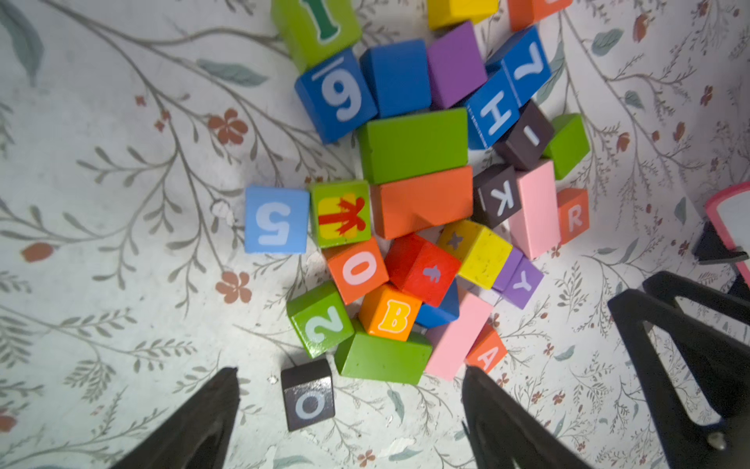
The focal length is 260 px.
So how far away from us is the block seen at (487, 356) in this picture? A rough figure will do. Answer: 196 mm.
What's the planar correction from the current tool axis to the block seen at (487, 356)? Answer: 98 mm right, then 78 mm down.
